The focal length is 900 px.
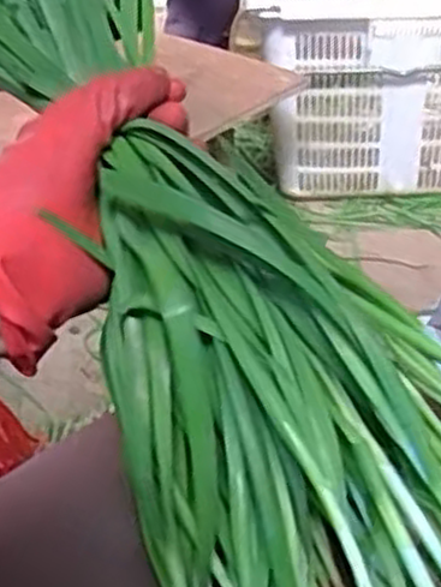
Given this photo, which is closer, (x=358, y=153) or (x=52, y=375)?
(x=52, y=375)

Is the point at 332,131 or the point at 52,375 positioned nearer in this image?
the point at 52,375

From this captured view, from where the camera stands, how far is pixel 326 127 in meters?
1.43

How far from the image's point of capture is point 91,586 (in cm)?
41.9

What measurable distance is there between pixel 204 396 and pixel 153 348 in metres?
0.03

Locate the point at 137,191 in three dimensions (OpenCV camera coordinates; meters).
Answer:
(-0.033, -0.041, 0.372)

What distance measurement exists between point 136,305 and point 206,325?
0.03 metres

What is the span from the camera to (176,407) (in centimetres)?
38.1

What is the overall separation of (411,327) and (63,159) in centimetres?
17.1

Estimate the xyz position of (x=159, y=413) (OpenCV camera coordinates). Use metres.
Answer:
(-0.026, 0.051, 0.383)

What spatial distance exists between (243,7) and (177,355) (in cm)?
103.4

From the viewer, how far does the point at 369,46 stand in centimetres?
131.9

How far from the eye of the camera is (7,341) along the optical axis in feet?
1.22

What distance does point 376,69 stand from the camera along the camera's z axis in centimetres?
133.5

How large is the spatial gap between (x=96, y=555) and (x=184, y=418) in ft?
0.31

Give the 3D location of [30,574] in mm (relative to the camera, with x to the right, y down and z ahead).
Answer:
(-90, 133, 426)

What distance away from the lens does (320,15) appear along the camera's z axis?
129.2 cm

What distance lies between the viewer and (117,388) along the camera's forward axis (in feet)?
1.30

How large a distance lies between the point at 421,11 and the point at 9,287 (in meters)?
1.09

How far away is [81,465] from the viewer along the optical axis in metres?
0.44
